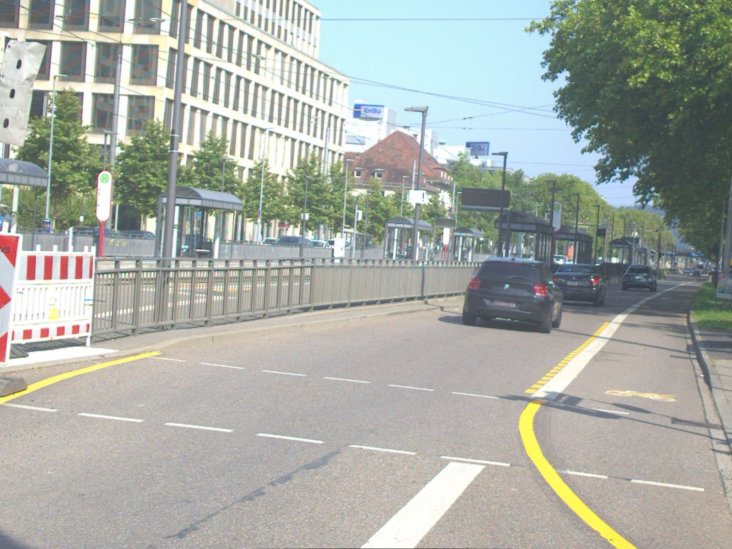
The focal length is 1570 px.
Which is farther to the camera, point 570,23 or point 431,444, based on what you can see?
point 570,23

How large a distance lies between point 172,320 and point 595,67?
27157 mm

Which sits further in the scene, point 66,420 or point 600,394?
point 600,394

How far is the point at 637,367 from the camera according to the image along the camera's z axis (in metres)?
20.8

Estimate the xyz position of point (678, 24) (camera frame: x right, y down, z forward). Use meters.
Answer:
(8.18, -6.50, 40.96)

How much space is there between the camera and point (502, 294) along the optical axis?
3044 centimetres

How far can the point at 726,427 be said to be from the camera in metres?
14.1

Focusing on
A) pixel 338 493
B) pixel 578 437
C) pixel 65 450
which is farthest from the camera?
pixel 578 437

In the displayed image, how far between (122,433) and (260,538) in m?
3.05

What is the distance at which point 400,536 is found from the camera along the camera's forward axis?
7.53 meters

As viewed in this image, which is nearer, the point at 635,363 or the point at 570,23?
the point at 635,363

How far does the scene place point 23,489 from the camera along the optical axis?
25.9ft

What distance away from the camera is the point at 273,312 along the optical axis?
22.7 m

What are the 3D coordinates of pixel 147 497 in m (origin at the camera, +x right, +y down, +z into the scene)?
(-1.11, 1.12, 7.98)

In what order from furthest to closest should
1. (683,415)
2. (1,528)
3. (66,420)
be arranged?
1. (683,415)
2. (66,420)
3. (1,528)

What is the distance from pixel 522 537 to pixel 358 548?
100cm

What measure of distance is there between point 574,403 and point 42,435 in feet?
21.2

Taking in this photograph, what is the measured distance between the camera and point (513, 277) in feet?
99.6

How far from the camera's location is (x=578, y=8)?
48.2 m

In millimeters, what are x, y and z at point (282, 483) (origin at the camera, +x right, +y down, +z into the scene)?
(-462, 1153, 8693)

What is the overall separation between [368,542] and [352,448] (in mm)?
3036

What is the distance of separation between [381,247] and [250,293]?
894 centimetres

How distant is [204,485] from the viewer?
8.47 meters
